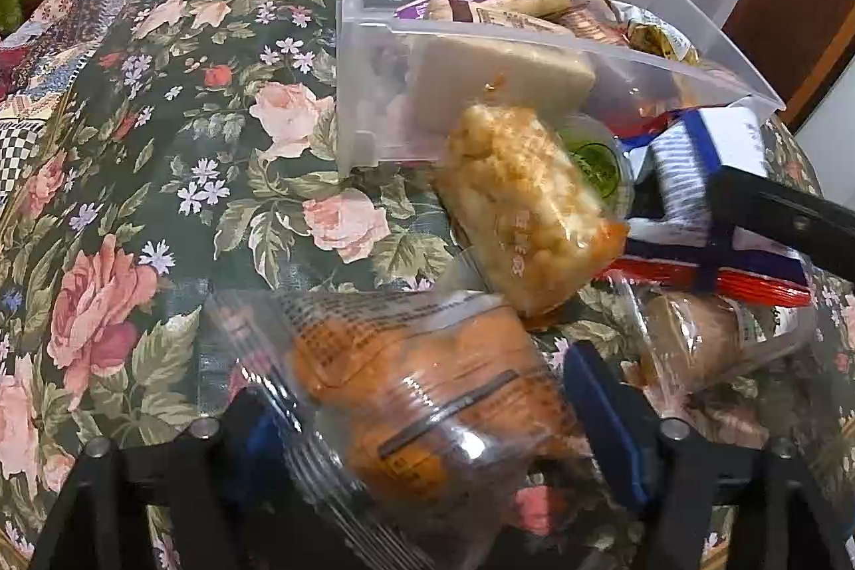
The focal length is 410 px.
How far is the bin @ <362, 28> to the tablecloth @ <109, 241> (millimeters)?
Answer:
Straight line: 121 millimeters.
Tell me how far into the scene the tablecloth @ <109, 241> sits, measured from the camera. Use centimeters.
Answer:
11.8 centimeters, roughly.
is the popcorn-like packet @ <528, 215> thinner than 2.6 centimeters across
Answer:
No
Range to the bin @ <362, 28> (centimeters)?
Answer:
Close to 10.8 centimeters.
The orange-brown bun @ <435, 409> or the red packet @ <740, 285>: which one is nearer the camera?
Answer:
The orange-brown bun is closer.
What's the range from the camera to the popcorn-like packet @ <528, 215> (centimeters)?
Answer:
Somewhere near 12.6 centimeters.
